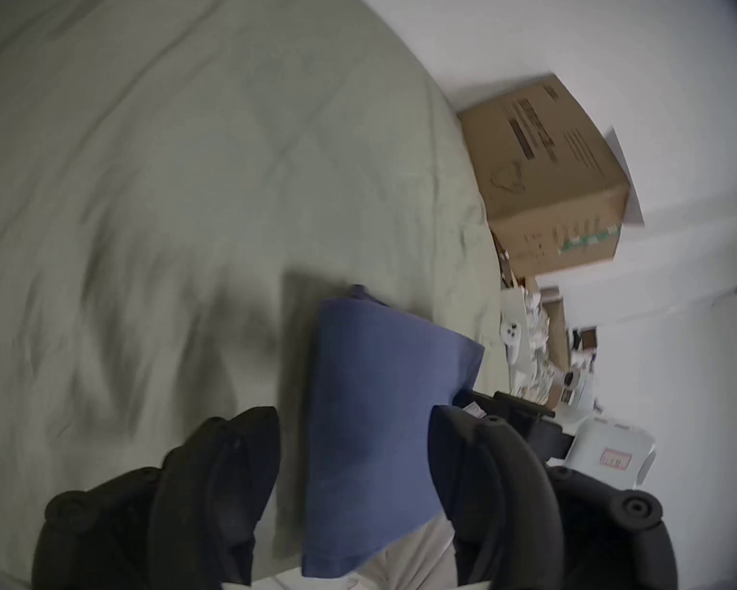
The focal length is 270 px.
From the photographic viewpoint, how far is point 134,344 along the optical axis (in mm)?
87

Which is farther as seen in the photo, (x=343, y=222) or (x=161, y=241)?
(x=343, y=222)

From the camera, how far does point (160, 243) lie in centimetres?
10.2

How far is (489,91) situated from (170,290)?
1284 millimetres

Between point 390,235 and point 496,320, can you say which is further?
point 496,320

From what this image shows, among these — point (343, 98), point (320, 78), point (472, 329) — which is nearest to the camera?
point (320, 78)

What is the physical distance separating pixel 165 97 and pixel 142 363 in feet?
0.50

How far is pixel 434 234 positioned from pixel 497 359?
36.6 cm

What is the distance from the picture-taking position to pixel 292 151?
0.18 m

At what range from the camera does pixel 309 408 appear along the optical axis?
155 millimetres

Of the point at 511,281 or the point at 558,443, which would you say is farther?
the point at 511,281

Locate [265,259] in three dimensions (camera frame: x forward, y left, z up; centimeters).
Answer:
(15.0, 5.9, 2.0)

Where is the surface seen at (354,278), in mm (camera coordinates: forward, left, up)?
(211, 11, 13)

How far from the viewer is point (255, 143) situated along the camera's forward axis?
0.16 meters

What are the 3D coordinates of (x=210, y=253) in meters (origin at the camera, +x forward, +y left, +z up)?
(0.123, 0.080, 0.021)

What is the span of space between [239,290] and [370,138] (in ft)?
0.79

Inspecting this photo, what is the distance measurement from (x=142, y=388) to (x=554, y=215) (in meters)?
0.96

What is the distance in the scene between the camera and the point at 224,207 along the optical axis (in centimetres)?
13.3

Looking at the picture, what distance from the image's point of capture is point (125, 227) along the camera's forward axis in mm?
89

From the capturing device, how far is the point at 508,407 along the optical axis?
8.63 inches

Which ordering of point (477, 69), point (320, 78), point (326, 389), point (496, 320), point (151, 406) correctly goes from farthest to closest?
point (477, 69) > point (496, 320) > point (320, 78) > point (326, 389) > point (151, 406)

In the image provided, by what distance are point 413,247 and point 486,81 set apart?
1051 millimetres

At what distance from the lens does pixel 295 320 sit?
16.1cm
